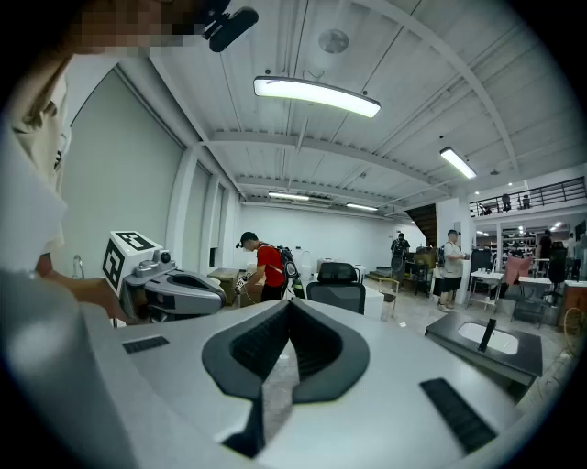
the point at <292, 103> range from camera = 1.32 metres
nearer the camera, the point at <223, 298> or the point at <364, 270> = the point at <223, 298>
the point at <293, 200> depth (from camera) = 4.43 metres
